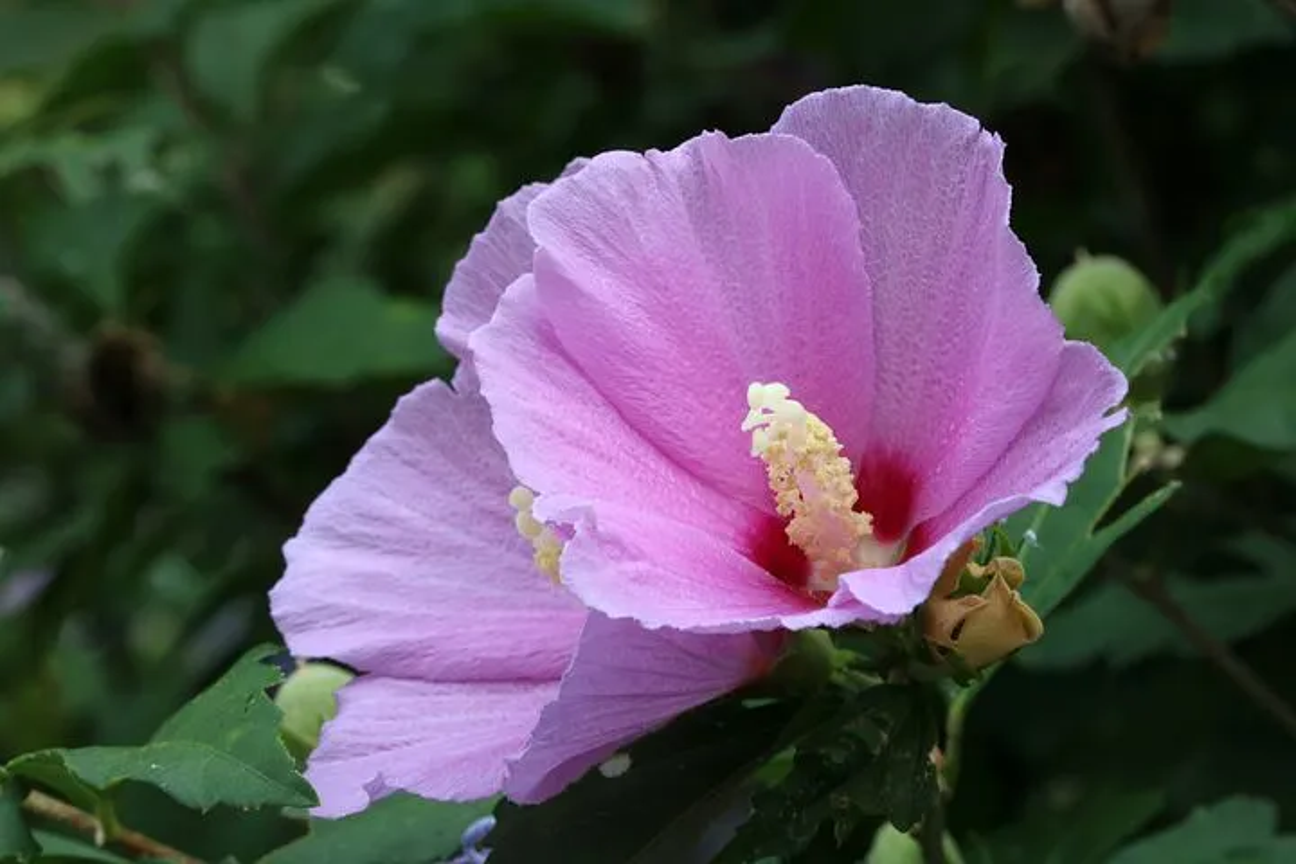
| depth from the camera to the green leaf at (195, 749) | 37.4 centimeters. |
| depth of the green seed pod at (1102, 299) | 48.3 centimeters. |
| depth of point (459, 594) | 37.5 centimeters. |
